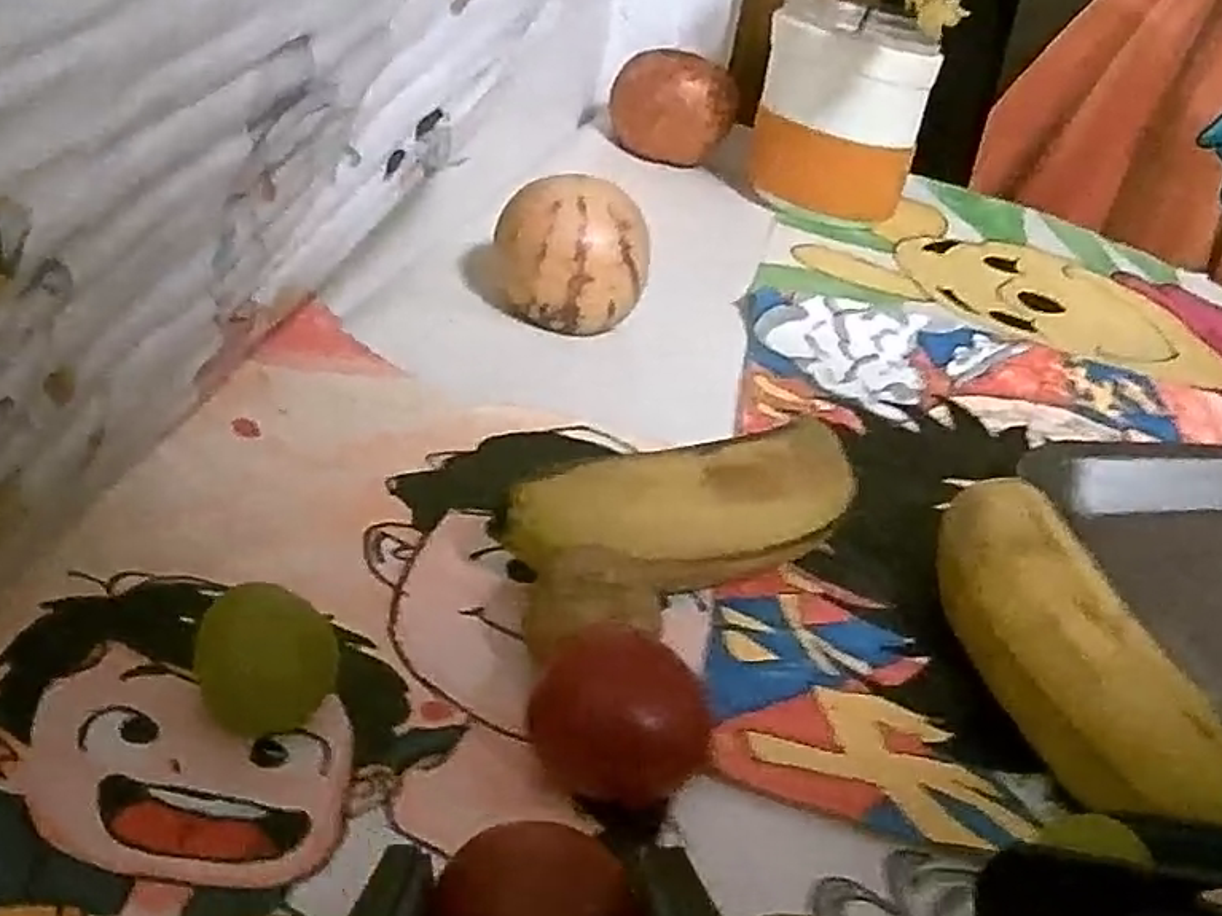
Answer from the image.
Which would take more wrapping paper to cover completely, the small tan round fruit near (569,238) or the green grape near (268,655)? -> the small tan round fruit
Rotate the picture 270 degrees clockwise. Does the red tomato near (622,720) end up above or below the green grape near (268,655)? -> above
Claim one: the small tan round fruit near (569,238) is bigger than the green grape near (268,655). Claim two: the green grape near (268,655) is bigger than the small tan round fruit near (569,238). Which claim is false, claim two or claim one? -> claim two
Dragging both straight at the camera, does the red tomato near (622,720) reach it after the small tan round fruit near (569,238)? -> no
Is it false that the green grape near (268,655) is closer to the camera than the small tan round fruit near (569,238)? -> no
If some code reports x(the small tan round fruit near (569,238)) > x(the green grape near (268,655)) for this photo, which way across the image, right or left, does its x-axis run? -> right
